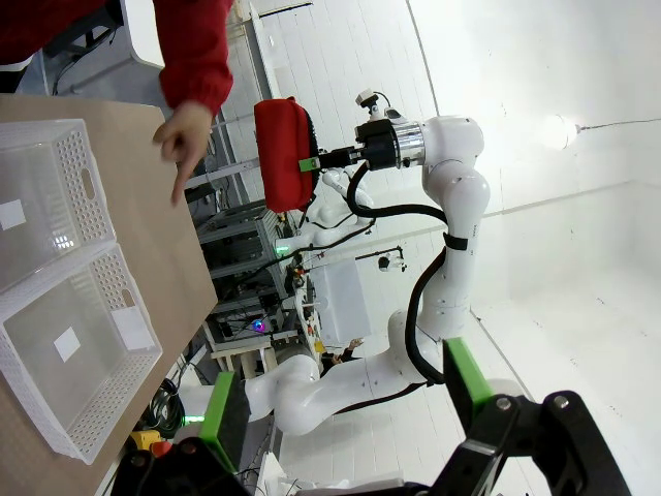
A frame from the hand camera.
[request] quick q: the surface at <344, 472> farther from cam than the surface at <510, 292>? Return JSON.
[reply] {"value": false}
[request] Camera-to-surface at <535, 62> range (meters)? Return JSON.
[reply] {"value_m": 3.84}
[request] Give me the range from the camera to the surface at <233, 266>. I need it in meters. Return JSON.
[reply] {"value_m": 2.56}
